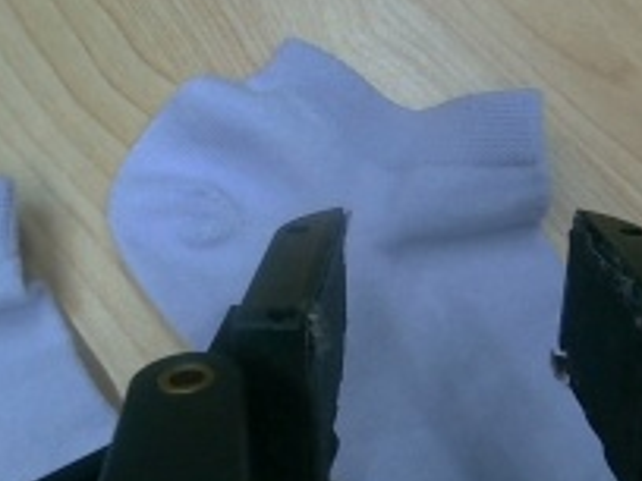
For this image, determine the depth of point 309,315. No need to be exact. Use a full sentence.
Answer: The camera sees point 309,315 at a depth of 8 centimetres.
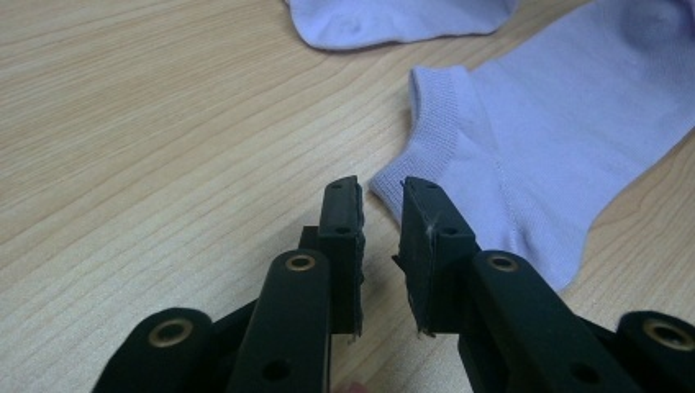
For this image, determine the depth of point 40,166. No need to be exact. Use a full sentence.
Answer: The camera sees point 40,166 at a depth of 13 centimetres.
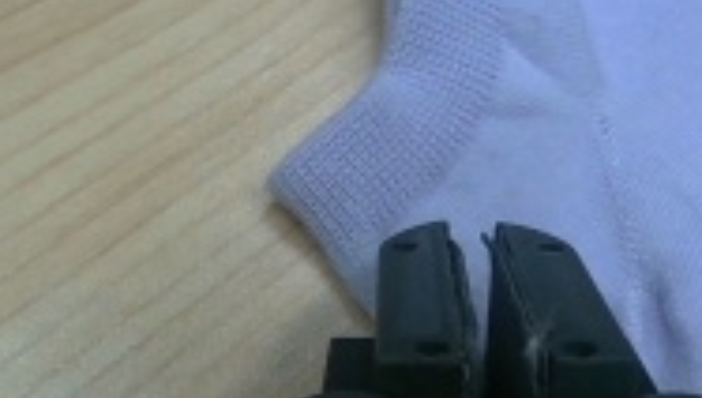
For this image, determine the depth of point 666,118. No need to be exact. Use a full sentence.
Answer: The camera sees point 666,118 at a depth of 13 centimetres.
